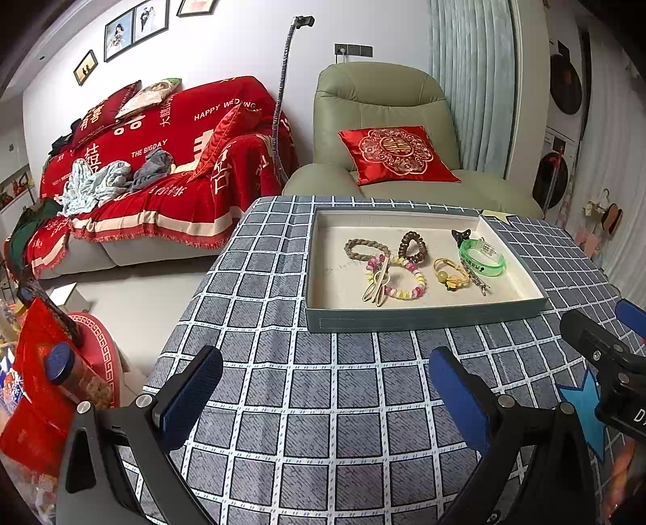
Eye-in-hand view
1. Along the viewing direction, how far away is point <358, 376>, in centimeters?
It's about 20.1 cm away.
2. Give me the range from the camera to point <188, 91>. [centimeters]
That's 105.8 cm.
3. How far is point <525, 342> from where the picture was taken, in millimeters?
Around 208 mm.
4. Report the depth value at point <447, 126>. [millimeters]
Its depth is about 1055 mm.
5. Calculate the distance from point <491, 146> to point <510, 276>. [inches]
That's roughly 41.7 in.
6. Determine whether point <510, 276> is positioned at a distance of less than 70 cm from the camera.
yes
